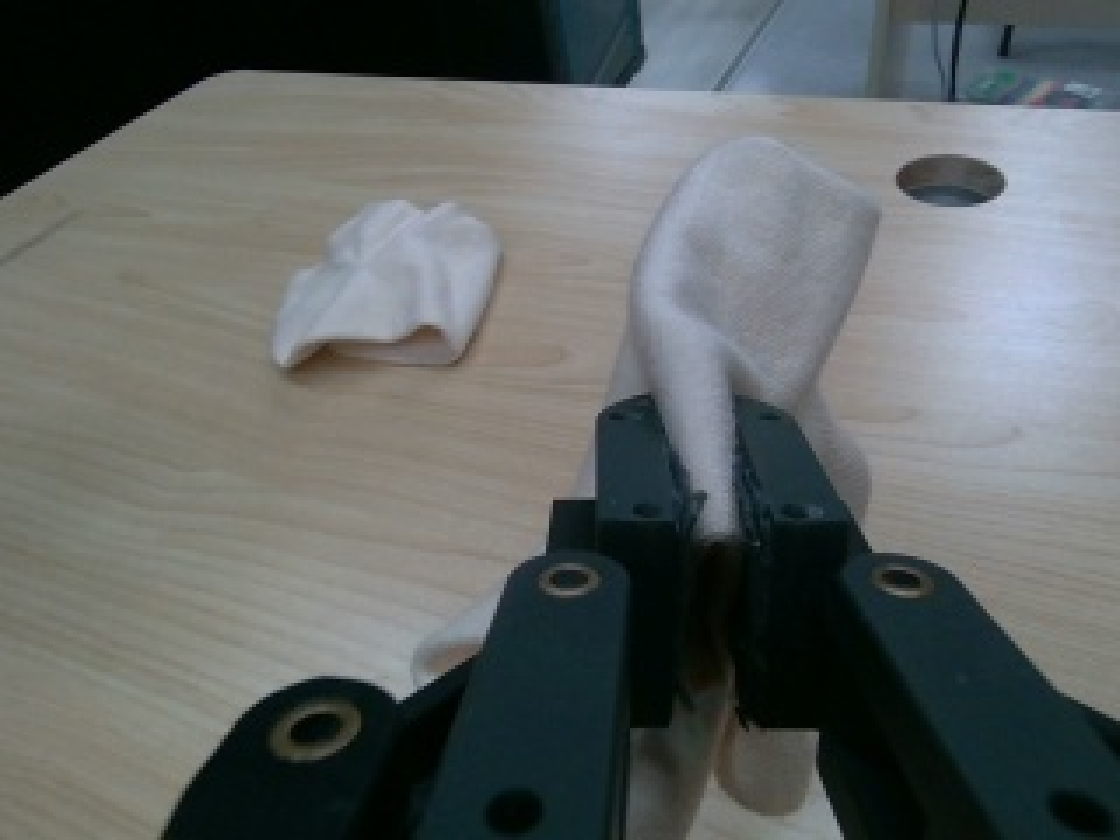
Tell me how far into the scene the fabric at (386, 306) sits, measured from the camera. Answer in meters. I'd say 0.31 m.
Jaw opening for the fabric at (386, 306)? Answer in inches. My estimate is 4 in.
